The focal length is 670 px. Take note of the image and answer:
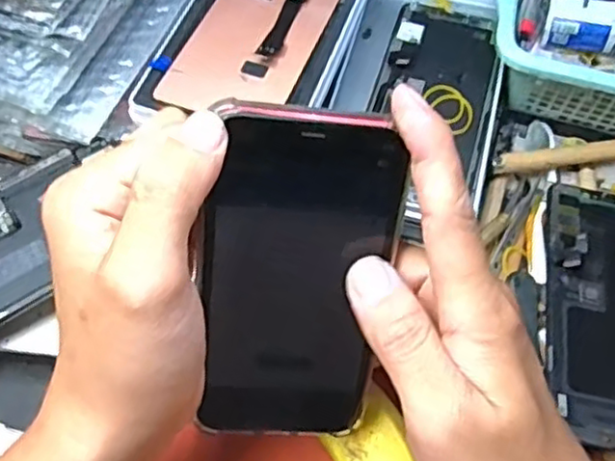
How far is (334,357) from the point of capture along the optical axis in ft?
0.96

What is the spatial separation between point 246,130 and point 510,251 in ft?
0.69

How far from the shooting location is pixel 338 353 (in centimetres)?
29.1

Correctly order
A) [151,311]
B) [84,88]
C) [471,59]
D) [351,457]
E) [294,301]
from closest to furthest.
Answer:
[151,311]
[294,301]
[351,457]
[84,88]
[471,59]

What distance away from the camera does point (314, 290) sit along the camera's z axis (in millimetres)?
276

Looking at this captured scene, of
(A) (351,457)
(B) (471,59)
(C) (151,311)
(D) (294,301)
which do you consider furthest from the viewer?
(B) (471,59)

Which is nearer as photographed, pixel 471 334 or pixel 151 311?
pixel 151 311

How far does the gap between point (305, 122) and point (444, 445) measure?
121 mm

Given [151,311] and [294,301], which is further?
[294,301]

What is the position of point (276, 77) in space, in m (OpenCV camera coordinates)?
(-0.018, -0.088, 0.386)

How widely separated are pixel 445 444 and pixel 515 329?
0.156 feet

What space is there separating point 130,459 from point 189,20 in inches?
10.48

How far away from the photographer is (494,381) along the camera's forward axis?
23.5 cm

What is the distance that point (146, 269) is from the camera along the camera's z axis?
208 mm

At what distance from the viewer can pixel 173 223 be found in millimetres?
210

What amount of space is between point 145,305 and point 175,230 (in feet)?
0.08

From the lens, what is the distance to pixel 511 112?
445 mm

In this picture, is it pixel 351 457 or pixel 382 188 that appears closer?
pixel 382 188

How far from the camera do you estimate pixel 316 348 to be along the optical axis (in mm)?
288

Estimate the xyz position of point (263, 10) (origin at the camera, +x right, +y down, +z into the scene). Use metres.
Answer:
(-0.027, -0.136, 0.415)

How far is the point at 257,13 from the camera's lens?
413 mm

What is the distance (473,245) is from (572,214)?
0.18 metres

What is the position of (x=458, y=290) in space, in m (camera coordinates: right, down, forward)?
(0.054, 0.021, 0.239)
